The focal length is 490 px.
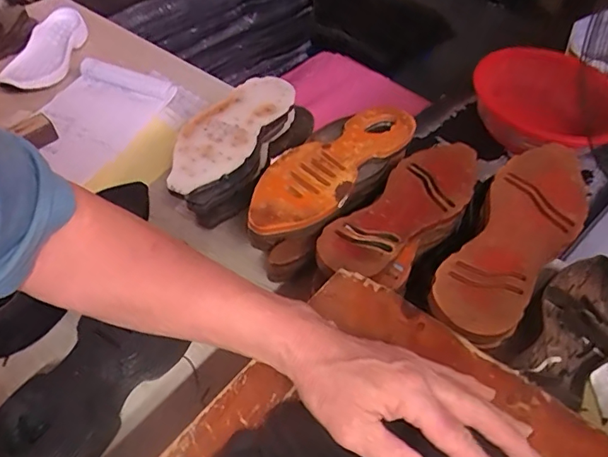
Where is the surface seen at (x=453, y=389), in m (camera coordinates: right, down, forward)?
(0.103, 0.111, 0.341)

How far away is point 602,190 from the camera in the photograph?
1.281m

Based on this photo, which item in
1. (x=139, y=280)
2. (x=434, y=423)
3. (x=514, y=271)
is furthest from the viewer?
(x=514, y=271)

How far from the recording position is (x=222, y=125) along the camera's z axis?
0.714m

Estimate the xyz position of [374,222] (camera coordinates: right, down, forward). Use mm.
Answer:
(84, -7, 583)

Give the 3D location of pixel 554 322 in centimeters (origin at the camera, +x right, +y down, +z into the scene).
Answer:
(31.1, 11.7, 61.5)

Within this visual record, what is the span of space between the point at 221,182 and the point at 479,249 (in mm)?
337

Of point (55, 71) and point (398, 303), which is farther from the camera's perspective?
point (55, 71)

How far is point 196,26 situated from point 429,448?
1.518 m

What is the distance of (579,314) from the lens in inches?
23.55

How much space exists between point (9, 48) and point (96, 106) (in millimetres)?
261

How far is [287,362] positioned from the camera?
13.26 inches

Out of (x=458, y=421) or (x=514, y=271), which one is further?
(x=514, y=271)

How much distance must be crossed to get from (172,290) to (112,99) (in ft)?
2.177

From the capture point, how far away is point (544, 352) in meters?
0.575

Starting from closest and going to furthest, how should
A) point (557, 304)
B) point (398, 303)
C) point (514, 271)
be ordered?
point (398, 303), point (514, 271), point (557, 304)

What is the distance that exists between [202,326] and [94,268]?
8.7 centimetres

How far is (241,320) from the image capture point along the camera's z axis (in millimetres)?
342

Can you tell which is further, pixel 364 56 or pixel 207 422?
pixel 364 56

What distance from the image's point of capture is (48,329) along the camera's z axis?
1.973 ft

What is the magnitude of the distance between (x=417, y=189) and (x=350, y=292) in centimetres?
23.8

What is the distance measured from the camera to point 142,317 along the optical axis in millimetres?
361

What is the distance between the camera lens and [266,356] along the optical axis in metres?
0.347
